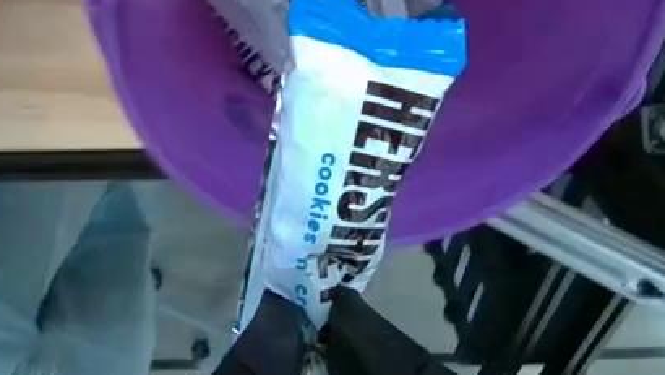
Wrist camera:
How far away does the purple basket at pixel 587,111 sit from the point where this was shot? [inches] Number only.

7.2

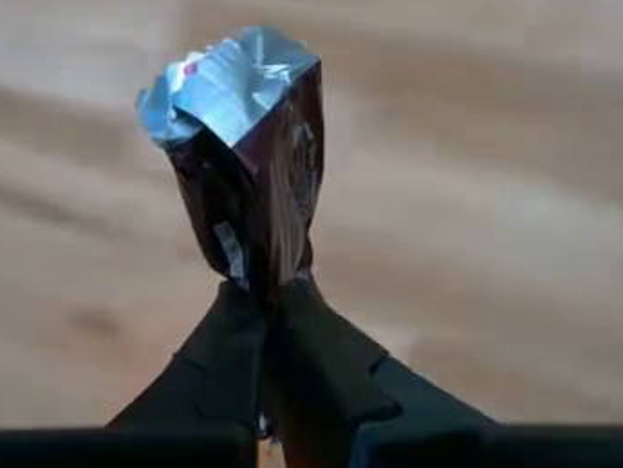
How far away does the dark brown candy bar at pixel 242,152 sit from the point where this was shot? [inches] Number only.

3.2

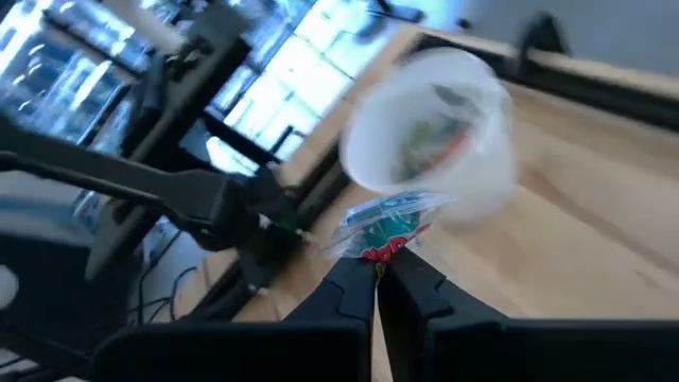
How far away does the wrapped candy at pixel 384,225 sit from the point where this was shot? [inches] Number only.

3.9

